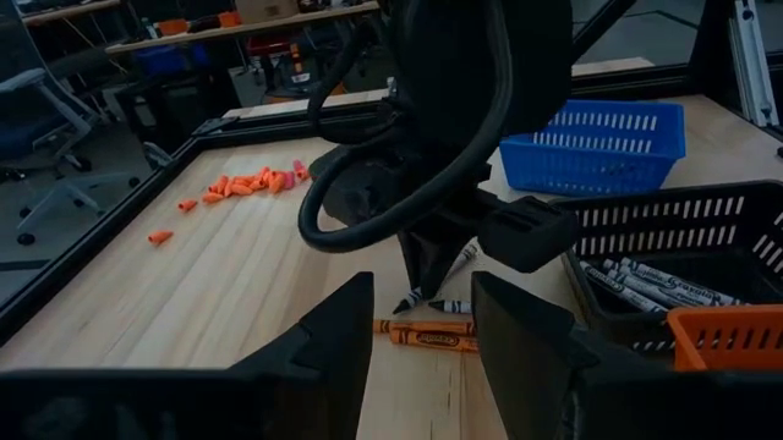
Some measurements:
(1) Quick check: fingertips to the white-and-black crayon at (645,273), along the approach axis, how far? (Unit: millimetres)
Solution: roughly 153 millimetres
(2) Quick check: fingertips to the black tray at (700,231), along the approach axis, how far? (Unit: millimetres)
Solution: roughly 172 millimetres
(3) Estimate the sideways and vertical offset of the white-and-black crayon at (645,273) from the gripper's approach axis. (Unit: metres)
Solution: 0.166 metres to the right / 0.072 metres down
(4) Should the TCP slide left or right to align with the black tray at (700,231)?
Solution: right
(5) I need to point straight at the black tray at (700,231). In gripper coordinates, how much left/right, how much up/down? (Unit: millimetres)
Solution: 213 millimetres to the right / 48 millimetres down
